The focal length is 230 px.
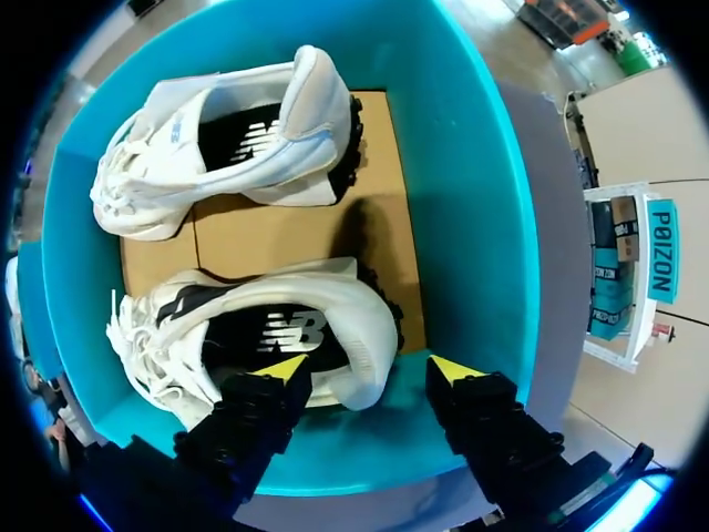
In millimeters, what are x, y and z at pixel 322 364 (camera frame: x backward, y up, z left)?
(-146, -62, 32)

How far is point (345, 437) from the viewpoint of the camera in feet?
0.38

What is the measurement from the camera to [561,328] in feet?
0.82

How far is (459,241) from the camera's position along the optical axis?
0.13 m

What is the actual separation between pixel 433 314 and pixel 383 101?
211 mm

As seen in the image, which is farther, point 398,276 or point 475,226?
point 398,276

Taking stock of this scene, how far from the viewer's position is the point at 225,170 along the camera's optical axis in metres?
0.10

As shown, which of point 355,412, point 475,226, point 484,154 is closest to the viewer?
point 484,154

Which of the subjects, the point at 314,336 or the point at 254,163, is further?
the point at 314,336

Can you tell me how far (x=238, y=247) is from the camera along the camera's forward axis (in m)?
0.19

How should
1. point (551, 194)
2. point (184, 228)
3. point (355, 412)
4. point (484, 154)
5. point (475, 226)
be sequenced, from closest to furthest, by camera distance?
point (484, 154) → point (475, 226) → point (355, 412) → point (184, 228) → point (551, 194)

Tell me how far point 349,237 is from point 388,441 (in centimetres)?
16.0

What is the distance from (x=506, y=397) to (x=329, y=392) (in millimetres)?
87

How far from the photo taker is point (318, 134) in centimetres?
10.0

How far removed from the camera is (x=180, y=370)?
0.08m

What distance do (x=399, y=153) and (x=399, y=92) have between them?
0.06 meters

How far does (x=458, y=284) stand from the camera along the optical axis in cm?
14.0

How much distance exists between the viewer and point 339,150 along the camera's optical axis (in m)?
0.13

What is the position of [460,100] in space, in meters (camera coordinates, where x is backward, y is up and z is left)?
(-0.086, 0.085, -0.045)

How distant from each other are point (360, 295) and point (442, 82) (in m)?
0.13

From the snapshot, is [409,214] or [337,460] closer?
[337,460]

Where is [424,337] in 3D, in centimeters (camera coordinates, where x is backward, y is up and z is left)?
(-21.7, -6.3, -5.4)

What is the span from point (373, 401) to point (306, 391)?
3.2 cm
